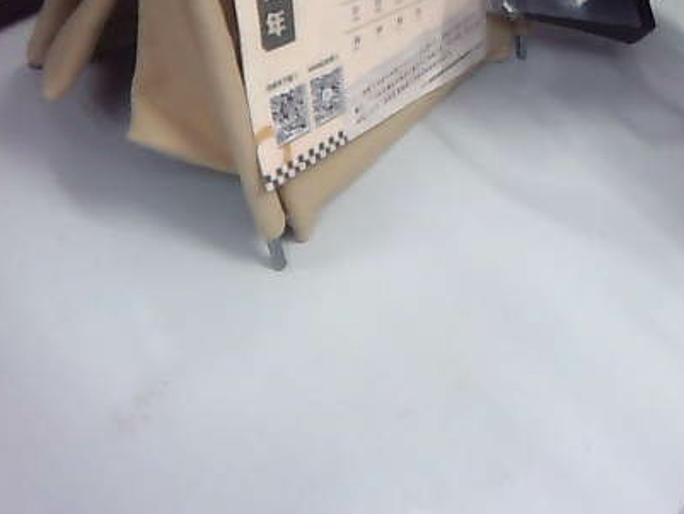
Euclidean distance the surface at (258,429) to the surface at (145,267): 0.072 meters
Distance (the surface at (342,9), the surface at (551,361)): 0.151 meters
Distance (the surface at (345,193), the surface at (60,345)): 0.121 meters
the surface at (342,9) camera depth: 0.260 meters
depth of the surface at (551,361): 0.292 meters
